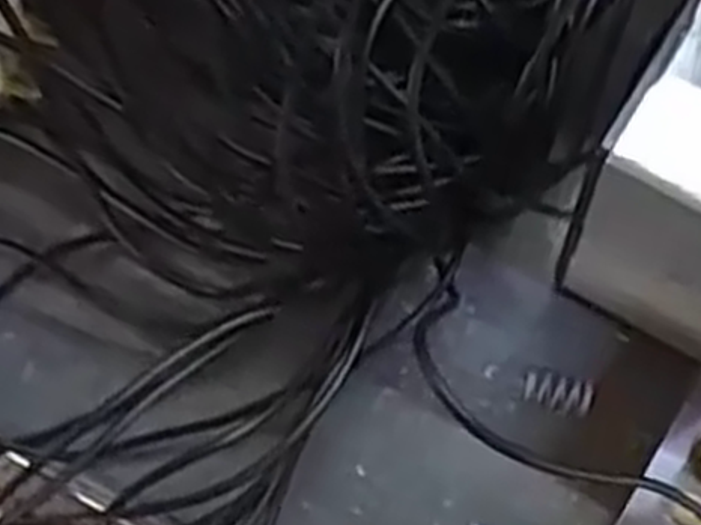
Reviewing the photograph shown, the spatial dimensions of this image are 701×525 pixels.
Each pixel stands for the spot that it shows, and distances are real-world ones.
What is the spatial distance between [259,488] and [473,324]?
0.074m

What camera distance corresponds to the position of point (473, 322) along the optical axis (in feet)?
1.065

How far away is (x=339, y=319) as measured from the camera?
12.01 inches

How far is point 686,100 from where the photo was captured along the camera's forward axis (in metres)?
0.255

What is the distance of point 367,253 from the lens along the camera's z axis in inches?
11.94

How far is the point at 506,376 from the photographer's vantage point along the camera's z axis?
1.045ft

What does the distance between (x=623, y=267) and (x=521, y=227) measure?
43mm

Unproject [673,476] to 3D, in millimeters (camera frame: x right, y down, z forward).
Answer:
(77, 51, 282)

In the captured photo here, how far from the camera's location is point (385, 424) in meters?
0.314

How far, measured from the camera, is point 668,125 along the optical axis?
25.3 centimetres

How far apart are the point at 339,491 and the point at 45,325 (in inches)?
3.62

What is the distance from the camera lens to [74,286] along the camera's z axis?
1.083 feet

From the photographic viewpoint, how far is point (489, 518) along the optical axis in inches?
11.98

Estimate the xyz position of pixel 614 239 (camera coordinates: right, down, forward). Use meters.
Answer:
(0.062, -0.005, 0.282)

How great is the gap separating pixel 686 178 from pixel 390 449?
4.31 inches

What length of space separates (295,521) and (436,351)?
59 millimetres

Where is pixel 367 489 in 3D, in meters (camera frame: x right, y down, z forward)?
(0.005, 0.059, 0.308)
